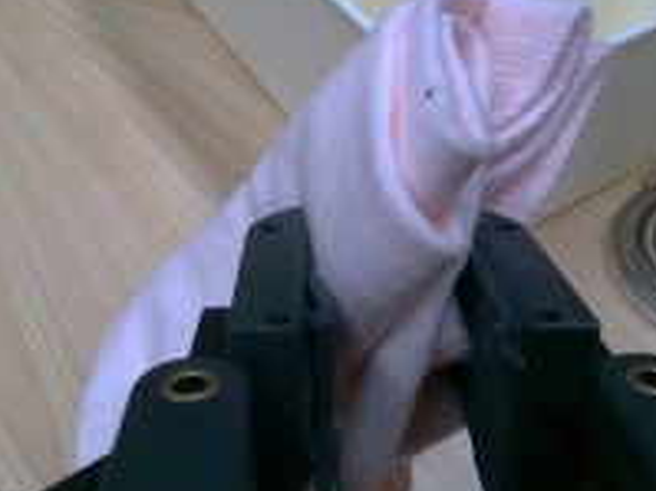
Judging from the image, how far is the spot at [499, 18] from the folded pale pink sock at pixel [449, 120]? In centimeters, please.
2.2cm
What's the depth of the folded pale pink sock at pixel [449, 120] in this frame? In centimeters, please.
7.9cm
Camera distance of the spot at [113, 245]? In centimeters, please.
22.6cm
Is the spot at [318, 4] less than 31cm out from the lens? Yes or no?
yes
